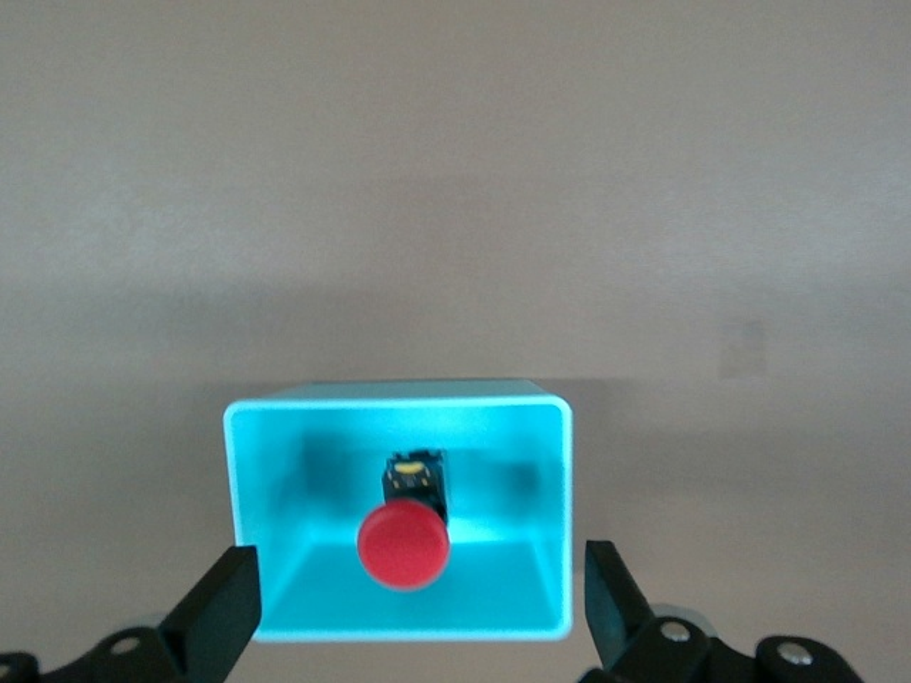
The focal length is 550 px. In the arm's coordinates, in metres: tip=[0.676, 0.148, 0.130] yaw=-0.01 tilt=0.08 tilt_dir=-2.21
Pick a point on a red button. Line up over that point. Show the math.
Red button: pixel (403, 541)
Going straight down, the gripper lands at: (452, 426)
Gap right in the image ≈ -0.016 m
Gap up in the image ≈ -0.025 m
Image right, in the arm's axes = (cos(yaw), sin(yaw)) = (cos(-0.01), sin(-0.01)) = (1.000, -0.010)
Image up, in the arm's axes = (-sin(yaw), cos(yaw)) = (0.010, 1.000)
Move = gap right × image right + gap up × image up = -0.016 × (1.000, -0.010) + (-0.025) × (0.010, 1.000) = (-0.016, -0.025) m
Target = tip + move = (0.676, 0.148) + (-0.016, -0.025) = (0.660, 0.123) m
Distance to move = √((-0.016)² + (-0.025)²) = 0.030 m
Lined up before the move (within 0.02 m)? 0.030 ≥ 0.02, so no
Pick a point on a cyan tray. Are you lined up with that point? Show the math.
Cyan tray: pixel (548, 512)
Going straight down, the gripper lands at: (452, 426)
Gap right in the image ≈ 0.048 m
Gap up in the image ≈ -0.033 m
Image right, in the arm's axes = (cos(yaw), sin(yaw)) = (cos(-0.01), sin(-0.01)) = (1.000, -0.010)
Image up, in the arm's axes = (-sin(yaw), cos(yaw)) = (0.010, 1.000)
Move = gap right × image right + gap up × image up = 0.048 × (1.000, -0.010) + (-0.033) × (0.010, 1.000) = (0.048, -0.033) m
Target = tip + move = (0.676, 0.148) + (0.048, -0.033) = (0.724, 0.115) m
Distance to move = √(0.048² + (-0.033)²) = 0.058 m
Lined up (within 0.02 m)? 0.058 ≥ 0.02, so no
